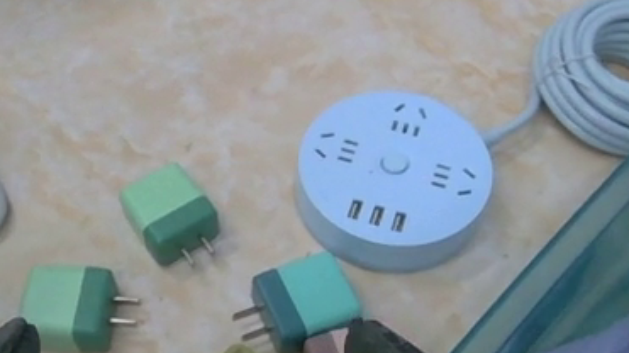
From this photo, how wide is the free white socket at <394, 156>? Answer: Approximately 10.6 centimetres
How long would a straight line from the green plug at <170, 211> to the free white socket at <394, 156> be? Answer: Approximately 12.9 centimetres
Wider than 8 centimetres? I mean the green plug at <170, 211>. Answer: No
